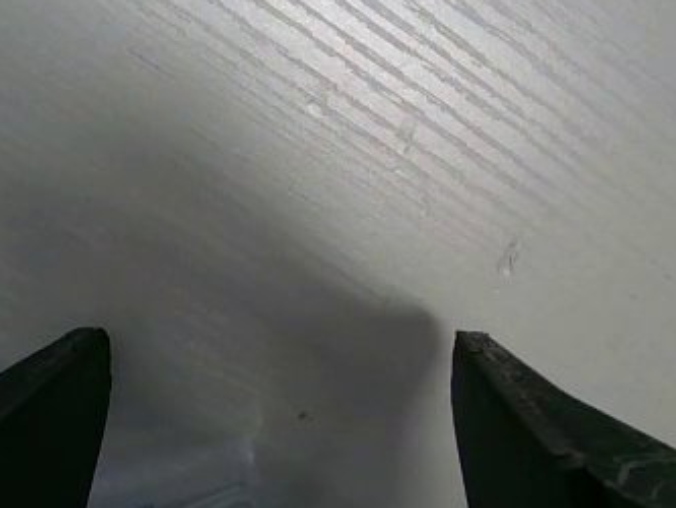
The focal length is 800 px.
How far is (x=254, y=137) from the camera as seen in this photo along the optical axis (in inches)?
5.80

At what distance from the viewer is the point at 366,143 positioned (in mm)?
151

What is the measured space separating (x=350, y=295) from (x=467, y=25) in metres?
0.056

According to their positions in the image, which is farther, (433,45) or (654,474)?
(433,45)

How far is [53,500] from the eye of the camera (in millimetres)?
116

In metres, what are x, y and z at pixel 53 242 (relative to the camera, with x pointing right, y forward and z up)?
(-0.052, 0.145, 0.002)

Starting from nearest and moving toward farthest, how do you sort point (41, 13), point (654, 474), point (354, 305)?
point (654, 474) < point (41, 13) < point (354, 305)

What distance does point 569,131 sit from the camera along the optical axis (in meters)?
0.158

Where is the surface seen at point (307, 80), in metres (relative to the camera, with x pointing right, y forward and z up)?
(-0.006, 0.147, 0.032)

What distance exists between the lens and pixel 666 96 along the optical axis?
6.31 inches

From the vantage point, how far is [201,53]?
0.467ft

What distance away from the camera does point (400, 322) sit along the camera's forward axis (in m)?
0.161

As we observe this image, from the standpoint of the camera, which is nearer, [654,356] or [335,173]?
[335,173]

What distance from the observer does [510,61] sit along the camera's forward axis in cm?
15.3

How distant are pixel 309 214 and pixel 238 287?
0.020 m

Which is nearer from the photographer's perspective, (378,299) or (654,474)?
(654,474)

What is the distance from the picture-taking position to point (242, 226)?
0.494 feet

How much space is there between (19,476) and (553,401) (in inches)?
2.80

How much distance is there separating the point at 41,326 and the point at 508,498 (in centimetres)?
9.1

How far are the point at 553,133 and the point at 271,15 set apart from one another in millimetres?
59

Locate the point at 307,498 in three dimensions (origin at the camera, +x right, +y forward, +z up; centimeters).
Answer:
(-0.6, 16.6, -5.1)

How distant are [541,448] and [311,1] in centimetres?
9.0

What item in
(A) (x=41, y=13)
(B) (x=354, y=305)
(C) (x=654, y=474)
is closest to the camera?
(C) (x=654, y=474)
